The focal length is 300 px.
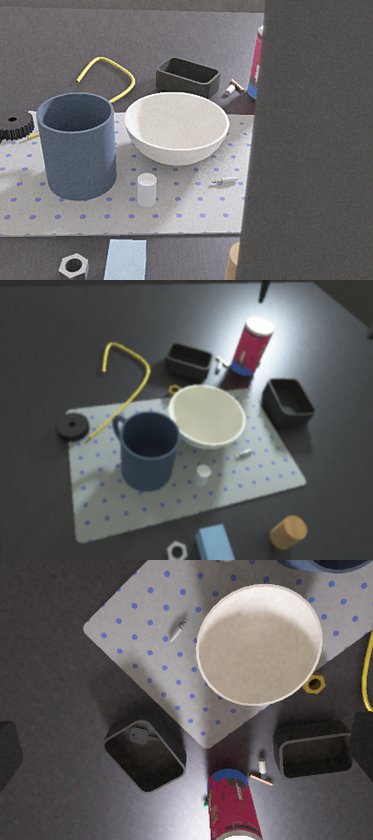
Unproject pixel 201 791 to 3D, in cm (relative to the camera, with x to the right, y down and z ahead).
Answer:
(2.5, 14.8, 49.6)

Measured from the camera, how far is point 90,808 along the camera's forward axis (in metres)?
0.52

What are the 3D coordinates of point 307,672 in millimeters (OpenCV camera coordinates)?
(143, -32, 349)

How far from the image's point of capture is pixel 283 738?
0.42 meters

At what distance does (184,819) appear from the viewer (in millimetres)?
523

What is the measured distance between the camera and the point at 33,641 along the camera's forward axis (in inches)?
15.37

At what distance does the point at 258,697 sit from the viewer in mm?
373

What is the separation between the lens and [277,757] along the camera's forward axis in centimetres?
44.2

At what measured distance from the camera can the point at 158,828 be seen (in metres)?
0.53

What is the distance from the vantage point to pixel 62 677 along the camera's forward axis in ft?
1.35

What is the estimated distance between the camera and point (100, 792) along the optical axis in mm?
500
